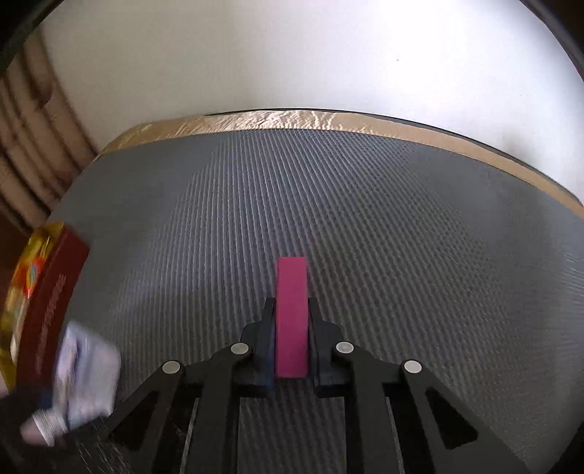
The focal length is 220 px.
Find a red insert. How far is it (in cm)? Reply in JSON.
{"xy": [292, 280], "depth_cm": 11.3}
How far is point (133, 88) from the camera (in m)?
0.309
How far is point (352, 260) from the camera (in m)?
0.170
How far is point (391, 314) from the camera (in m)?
0.142
